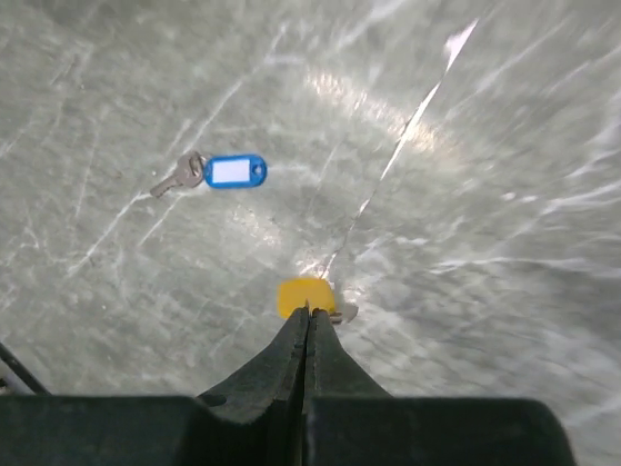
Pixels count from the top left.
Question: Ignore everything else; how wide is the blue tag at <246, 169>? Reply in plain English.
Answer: About 2.1cm across.

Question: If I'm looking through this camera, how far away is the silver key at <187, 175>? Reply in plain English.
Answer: 32.1cm from the camera.

